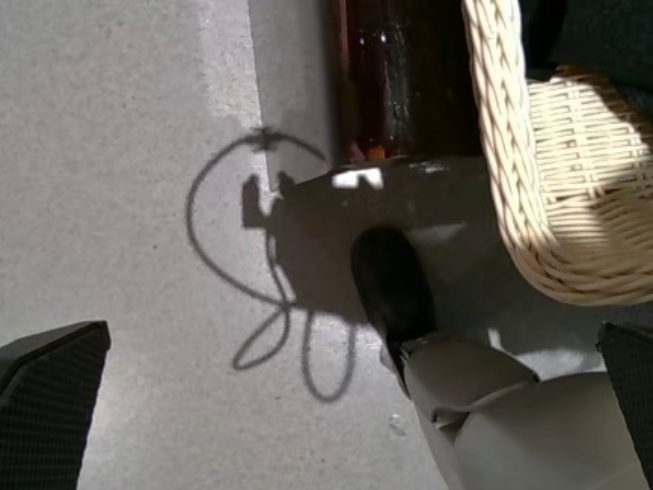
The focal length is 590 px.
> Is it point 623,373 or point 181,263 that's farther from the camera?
Point 181,263.
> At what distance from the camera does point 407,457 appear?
62.3 centimeters.
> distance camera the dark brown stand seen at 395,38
25.3 centimeters.
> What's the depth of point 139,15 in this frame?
59.0 centimeters.
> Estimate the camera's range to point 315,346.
61.5 centimeters.
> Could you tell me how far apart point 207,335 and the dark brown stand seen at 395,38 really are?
43.2 centimeters.
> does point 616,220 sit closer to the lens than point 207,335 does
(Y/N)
Y.
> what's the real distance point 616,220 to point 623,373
19.3 centimeters.
